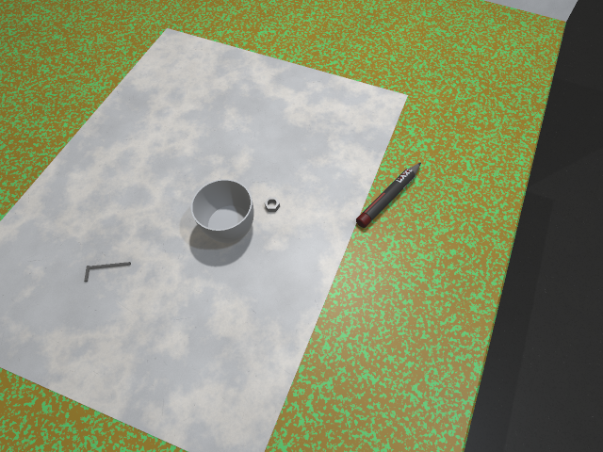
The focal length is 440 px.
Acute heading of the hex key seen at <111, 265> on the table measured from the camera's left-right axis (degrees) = 5
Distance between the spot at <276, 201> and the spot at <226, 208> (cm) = 4.8
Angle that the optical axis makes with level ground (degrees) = 61
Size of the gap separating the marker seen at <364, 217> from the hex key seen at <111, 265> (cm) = 21.0
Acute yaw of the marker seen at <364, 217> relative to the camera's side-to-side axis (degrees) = 46
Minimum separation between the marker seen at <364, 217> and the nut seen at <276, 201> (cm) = 7.5
